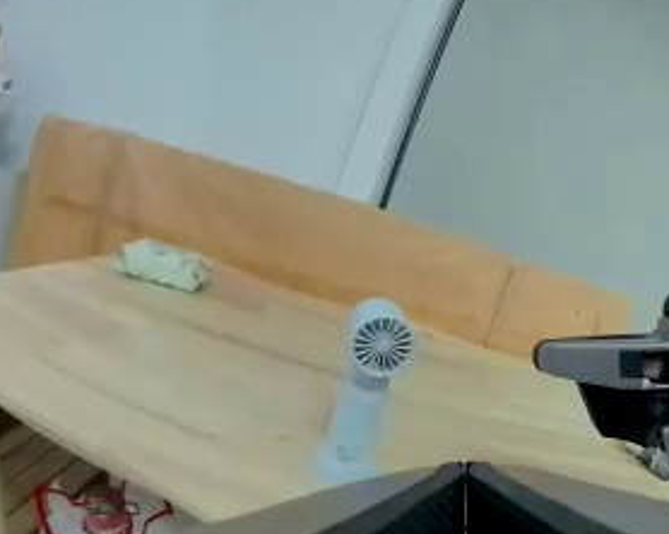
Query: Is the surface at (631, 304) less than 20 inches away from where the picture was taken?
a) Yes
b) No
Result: b
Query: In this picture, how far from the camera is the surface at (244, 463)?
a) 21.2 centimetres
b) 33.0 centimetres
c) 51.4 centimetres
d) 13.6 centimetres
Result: b
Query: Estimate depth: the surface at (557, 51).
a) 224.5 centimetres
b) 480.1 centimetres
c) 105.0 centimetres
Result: c
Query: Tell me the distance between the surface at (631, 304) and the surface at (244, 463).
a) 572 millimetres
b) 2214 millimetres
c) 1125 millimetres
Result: c
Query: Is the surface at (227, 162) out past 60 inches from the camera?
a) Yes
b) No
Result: b
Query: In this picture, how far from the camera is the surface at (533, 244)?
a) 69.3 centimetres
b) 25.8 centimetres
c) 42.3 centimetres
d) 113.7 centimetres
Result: d
